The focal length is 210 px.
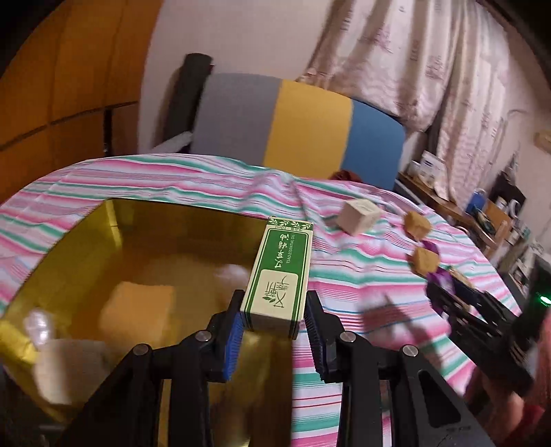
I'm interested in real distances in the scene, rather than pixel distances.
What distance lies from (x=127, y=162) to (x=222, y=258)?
43.5 cm

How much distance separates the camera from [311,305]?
0.099 m

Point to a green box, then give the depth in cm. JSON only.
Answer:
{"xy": [279, 274], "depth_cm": 11.1}

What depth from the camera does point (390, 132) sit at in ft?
3.058

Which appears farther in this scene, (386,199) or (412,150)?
(412,150)

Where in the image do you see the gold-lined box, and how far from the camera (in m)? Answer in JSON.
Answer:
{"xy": [113, 240], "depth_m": 0.245}

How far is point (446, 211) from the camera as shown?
0.897 m

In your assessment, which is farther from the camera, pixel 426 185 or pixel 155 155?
pixel 426 185

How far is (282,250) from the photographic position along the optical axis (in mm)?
122

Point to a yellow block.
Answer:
[138, 309]

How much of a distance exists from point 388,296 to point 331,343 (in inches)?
9.79

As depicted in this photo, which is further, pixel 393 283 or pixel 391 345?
pixel 393 283

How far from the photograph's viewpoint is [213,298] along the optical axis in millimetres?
219

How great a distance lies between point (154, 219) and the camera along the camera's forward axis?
0.881ft

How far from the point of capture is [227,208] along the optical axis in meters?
0.362

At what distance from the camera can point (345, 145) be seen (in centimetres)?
94.1

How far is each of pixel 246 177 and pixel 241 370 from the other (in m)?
0.422

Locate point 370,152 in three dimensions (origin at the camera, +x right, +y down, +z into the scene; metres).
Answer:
(0.511, -0.462, 0.963)

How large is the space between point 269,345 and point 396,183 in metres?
1.196

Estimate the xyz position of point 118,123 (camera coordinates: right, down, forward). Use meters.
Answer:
(-0.873, -0.659, 0.812)
